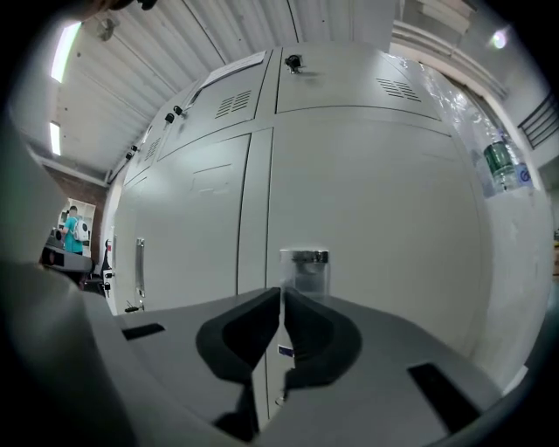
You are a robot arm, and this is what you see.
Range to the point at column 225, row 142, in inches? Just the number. 6.4
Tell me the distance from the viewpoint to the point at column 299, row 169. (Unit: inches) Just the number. 5.0
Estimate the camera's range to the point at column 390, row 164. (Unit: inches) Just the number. 4.1
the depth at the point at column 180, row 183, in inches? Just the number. 6.8
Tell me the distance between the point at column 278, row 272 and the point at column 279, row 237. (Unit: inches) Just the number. 1.3
